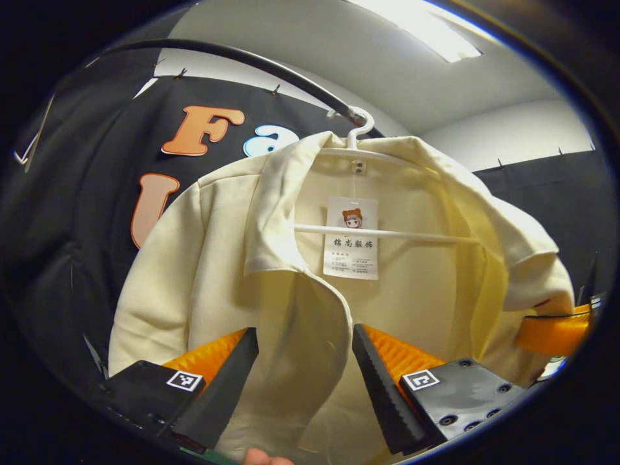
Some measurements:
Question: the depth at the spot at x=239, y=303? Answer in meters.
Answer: about 0.159 m

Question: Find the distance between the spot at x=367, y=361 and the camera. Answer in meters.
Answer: about 0.094 m

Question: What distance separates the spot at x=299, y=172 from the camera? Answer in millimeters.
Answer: about 157 mm

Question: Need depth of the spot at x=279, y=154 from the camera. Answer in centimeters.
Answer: about 17.4 cm

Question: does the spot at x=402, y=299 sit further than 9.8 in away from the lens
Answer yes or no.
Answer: no

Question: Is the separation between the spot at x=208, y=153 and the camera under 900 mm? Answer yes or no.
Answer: yes

